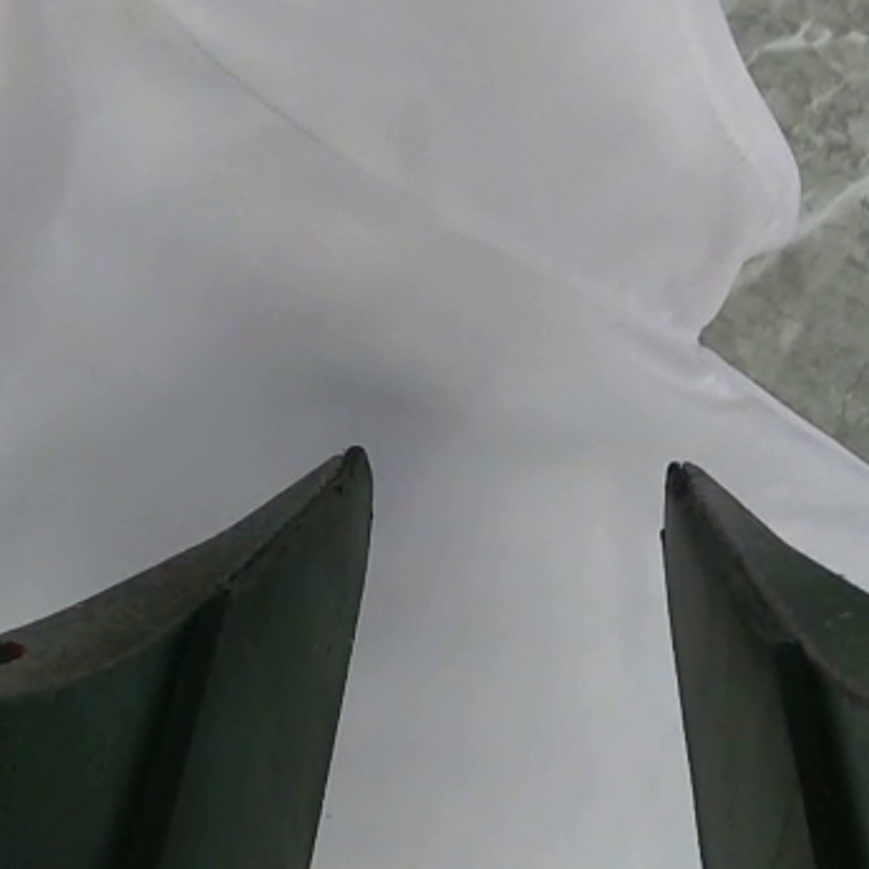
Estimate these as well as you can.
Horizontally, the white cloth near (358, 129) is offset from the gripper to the left.
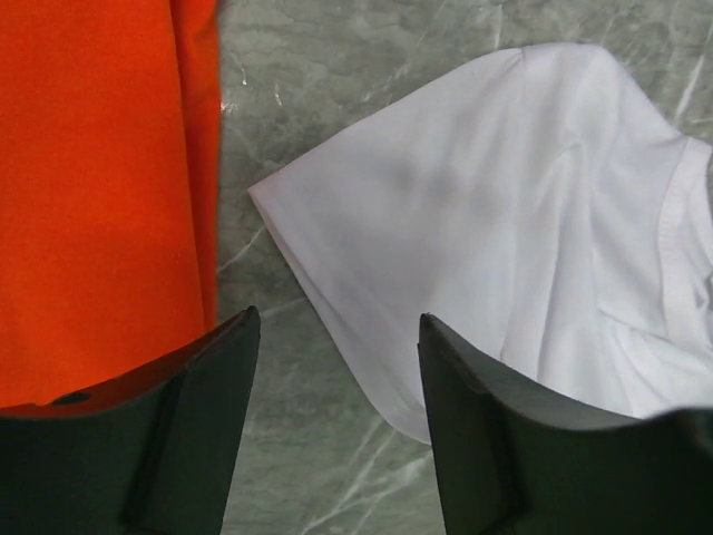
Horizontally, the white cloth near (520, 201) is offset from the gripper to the right.
